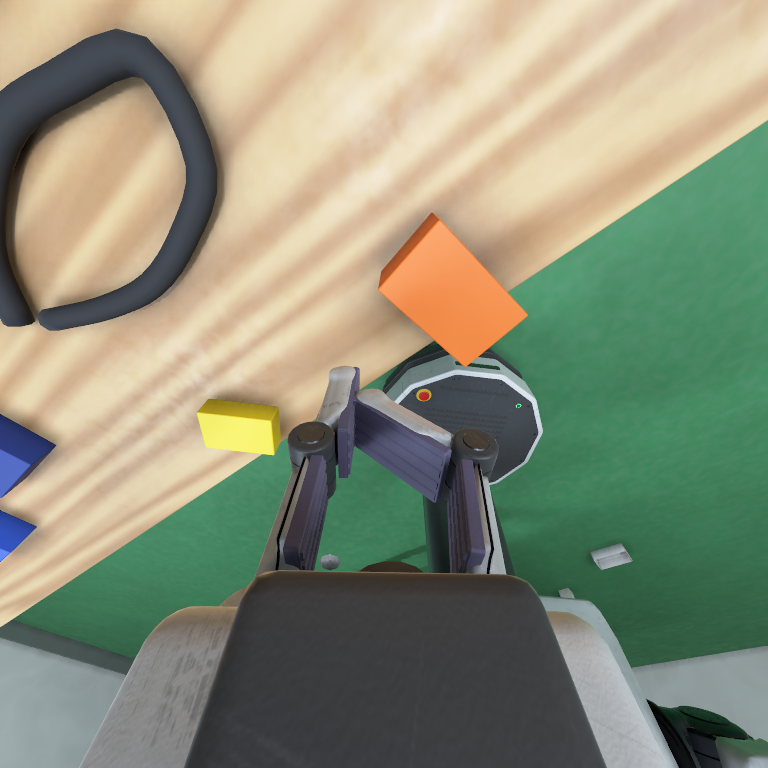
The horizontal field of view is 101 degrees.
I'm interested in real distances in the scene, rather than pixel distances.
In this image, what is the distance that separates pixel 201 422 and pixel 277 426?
3.49 inches

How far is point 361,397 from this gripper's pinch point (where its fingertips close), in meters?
0.018

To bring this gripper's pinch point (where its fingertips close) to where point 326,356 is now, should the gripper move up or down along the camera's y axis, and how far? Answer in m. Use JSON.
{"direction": "up", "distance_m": 0.042}

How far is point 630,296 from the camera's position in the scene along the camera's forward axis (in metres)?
1.052

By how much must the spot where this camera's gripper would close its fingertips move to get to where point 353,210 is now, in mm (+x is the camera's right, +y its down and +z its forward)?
(-25, -165, 144)

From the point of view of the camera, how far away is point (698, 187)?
88.0cm

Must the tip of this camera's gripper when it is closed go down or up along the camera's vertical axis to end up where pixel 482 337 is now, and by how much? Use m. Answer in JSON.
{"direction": "up", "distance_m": 0.052}

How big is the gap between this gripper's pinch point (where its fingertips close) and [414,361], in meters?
0.968

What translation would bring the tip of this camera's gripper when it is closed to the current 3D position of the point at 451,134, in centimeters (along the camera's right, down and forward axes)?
(5.6, -20.8, 11.2)

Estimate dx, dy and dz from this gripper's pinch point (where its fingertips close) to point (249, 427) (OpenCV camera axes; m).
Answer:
(-0.163, 0.043, 0.251)

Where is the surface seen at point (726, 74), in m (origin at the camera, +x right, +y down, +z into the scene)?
(0.245, -0.221, 0.225)

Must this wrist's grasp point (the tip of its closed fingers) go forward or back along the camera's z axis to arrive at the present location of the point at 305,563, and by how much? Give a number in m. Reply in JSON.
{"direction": "back", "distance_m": 0.061}

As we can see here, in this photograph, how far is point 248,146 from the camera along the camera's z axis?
0.257 metres

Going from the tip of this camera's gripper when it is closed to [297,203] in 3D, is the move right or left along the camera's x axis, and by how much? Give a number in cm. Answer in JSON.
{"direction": "left", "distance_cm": 7.4}

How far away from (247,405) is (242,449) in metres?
0.060

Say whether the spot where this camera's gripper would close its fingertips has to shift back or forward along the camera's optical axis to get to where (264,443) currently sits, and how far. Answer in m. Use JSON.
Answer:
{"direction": "forward", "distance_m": 0.265}

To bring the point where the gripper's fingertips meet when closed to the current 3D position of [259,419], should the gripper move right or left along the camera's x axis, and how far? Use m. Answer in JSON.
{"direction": "left", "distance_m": 0.149}

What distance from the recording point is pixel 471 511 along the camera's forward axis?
0.081m

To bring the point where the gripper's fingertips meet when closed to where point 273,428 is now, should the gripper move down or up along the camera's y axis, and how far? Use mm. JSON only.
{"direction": "down", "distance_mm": 45}

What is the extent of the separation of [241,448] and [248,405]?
0.192 feet
